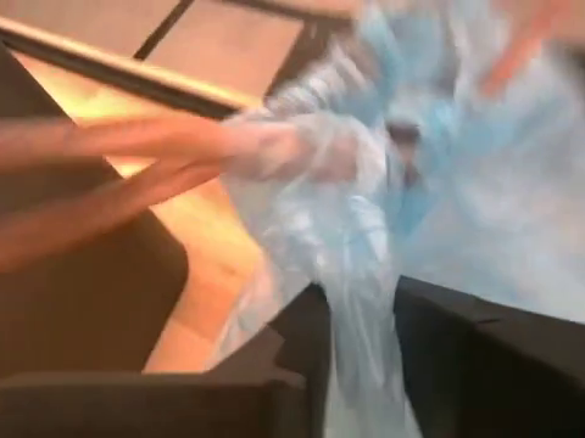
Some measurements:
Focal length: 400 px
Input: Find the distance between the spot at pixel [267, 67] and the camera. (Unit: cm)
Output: The camera is 150.4 cm from the spot at pixel [267, 67].
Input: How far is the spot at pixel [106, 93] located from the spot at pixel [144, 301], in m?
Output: 0.292 m
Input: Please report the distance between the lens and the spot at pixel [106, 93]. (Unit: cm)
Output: I'd estimate 47.9 cm.
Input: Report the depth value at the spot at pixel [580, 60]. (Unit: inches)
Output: I'd say 21.9 in.
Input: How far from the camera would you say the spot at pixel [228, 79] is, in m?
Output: The camera is 1.528 m from the spot at pixel [228, 79].
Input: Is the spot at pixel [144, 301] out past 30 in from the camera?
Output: No
